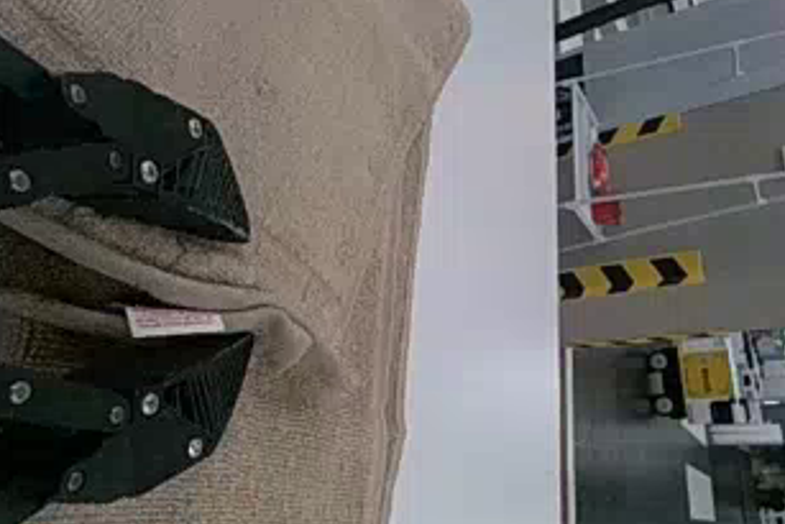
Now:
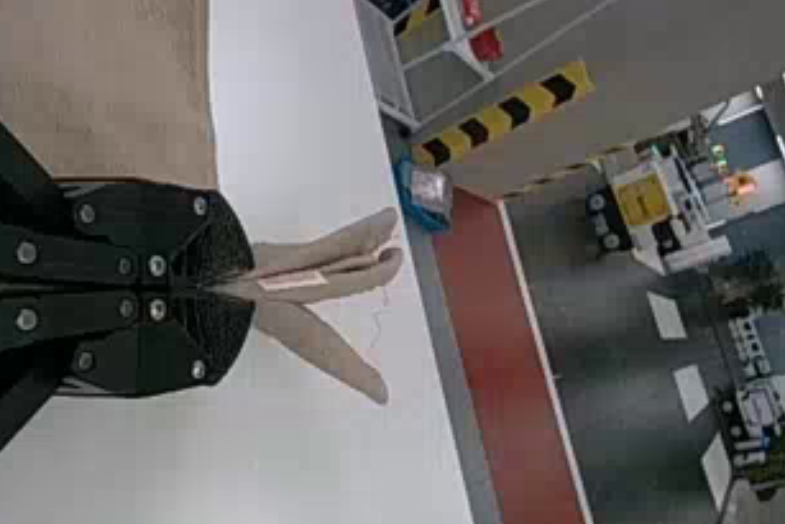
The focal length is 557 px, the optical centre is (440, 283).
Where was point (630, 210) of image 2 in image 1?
[691, 381]
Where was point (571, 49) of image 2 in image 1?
[692, 240]
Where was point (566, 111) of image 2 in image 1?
[669, 292]
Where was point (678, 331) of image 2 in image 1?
[708, 511]
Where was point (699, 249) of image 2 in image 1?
[747, 429]
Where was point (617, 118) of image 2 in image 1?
[716, 310]
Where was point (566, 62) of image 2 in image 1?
[683, 249]
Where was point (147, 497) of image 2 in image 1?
out of view
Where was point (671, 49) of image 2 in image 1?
out of view
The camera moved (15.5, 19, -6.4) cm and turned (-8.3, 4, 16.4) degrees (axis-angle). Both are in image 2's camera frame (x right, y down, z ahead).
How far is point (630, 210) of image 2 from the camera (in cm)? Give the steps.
Same point in image 1: (691, 381)
Lens distortion: small
Corrected for the turn = (691, 381) rotated by (8.3, -4, -16.4) degrees = (650, 232)
Shift in y = 232 - 210 = 22 px
Pixels from centre = 232 - 283 = -51 px
Depth = (focal length · move down - pixels from centre · move ahead) / shift = (557 · 19 - (-51) · (-6.4)) / 22 = (10583 - 326.4) / 22 = 10256.6 / 22 = 466.2 cm
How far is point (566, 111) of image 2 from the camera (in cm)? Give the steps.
Same point in image 1: (669, 292)
Lens distortion: small
Corrected for the turn = (669, 292) rotated by (8.3, -4, -16.4) degrees = (610, 154)
Shift in x = 610 - 566 = 44 px
Pixels from centre = 610 - 440 = 170 px
Depth = (focal length · move right - pixels from centre · move ahead) / shift = (557 · 15.5 - 170 · (-6.4)) / 44 = (8633.5 - (-1088)) / 44 = 9721.5 / 44 = 220.9 cm
